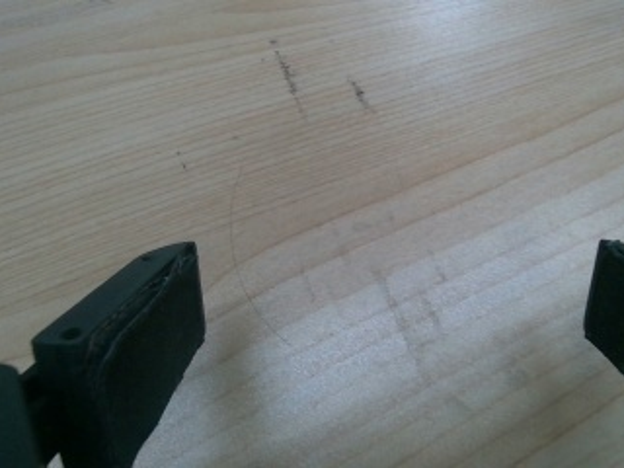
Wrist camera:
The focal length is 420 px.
- Give me the range from the camera to the spot at pixel (x=369, y=180). (in centimetres) Roughly is fine. Just the number.
= 13
- Am I right that the spot at pixel (x=197, y=431) is closer to the camera than the spot at pixel (x=170, y=303), or not?
= nope
- From the camera, how far is the spot at pixel (x=41, y=188), in centimetres? Roughly is fine. Just the number.
= 14
- How far back from the lens is the spot at pixel (x=258, y=158), in centimetres? Roughly is fine. Just the number.
= 14
- ok so the spot at pixel (x=209, y=30) and the spot at pixel (x=158, y=192), which one is further away from the camera in this shot
= spot at pixel (x=209, y=30)
- What distance is there between the spot at pixel (x=258, y=158) and the spot at pixel (x=209, y=30), in centimetres? Roughly is fine. Just the number.
= 7
